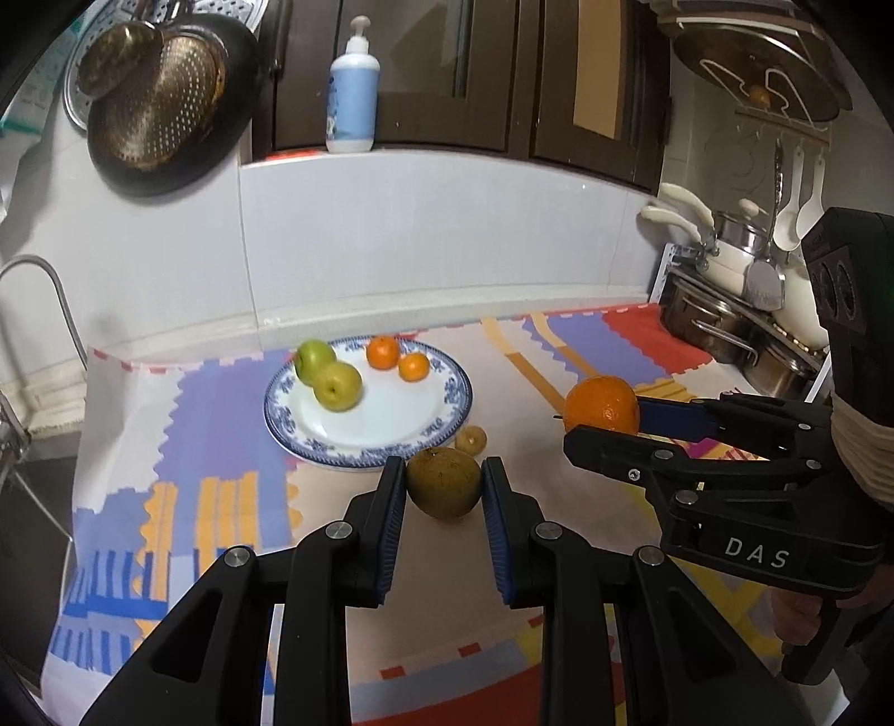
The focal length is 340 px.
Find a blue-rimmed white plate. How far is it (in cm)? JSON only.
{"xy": [398, 417], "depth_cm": 33.6}
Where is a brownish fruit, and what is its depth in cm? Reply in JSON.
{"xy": [442, 477], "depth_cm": 10.6}
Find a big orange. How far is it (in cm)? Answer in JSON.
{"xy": [603, 401], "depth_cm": 14.2}
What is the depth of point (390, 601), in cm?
19.1
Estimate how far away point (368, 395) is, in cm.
36.1
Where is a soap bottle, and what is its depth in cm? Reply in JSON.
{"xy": [355, 132], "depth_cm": 31.0}
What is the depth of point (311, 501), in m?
0.250
